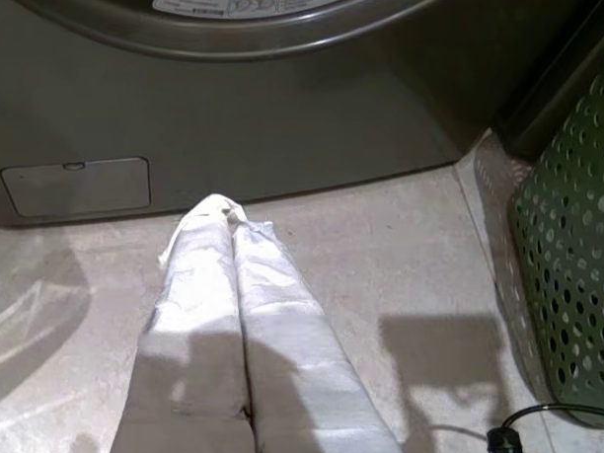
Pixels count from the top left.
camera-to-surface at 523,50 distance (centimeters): 73.0
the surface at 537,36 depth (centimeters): 71.6
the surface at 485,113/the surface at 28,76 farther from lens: surface at 485,113
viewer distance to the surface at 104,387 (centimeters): 69.6
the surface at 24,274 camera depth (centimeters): 73.9
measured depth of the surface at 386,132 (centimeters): 78.2
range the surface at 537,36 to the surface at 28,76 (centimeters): 50.5
